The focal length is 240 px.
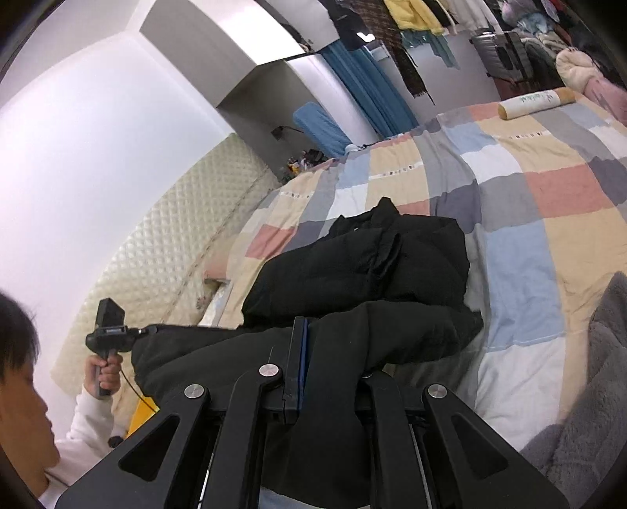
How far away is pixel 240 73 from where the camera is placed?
1039 millimetres

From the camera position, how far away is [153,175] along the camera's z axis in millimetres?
1046

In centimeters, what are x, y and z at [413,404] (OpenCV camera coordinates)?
(3.3, 4.7, 6.4)

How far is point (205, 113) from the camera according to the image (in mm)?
1309

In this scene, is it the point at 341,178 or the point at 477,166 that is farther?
the point at 341,178

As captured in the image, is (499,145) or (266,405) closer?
(266,405)

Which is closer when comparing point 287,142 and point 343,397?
point 343,397

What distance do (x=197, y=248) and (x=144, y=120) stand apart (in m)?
0.877

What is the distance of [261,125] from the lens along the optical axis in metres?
1.554

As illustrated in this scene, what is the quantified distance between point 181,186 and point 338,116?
121.4cm

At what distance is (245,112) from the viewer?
145.1 centimetres

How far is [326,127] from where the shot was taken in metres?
1.368

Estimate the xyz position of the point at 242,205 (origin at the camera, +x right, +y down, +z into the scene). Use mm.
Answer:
(-394, -320, 1322)

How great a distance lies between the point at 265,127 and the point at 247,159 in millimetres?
408

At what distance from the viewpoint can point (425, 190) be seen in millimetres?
619

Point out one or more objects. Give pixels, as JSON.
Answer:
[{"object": "bed", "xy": [529, 196]}]

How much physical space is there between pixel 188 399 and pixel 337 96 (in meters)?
2.107

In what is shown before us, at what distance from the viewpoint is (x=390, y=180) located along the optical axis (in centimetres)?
78.0
